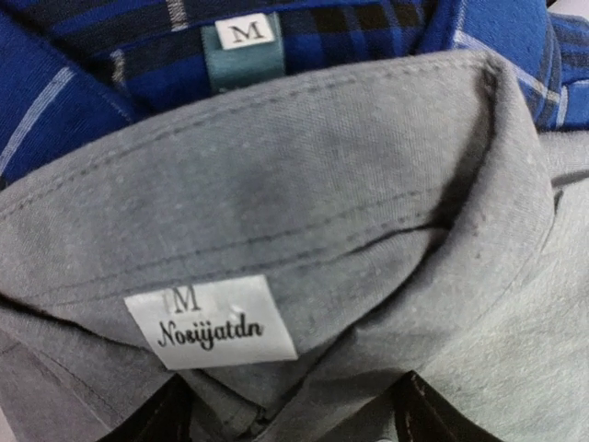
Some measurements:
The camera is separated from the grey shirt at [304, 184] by 2.0 inches.
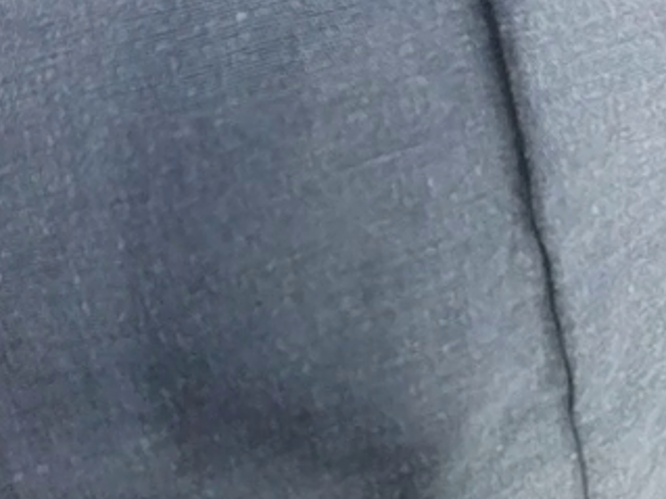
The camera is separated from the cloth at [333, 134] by 3.4 inches.
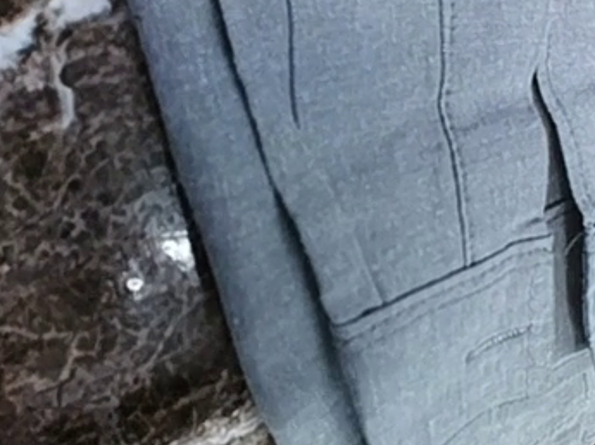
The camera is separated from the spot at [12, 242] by 3.3 inches.
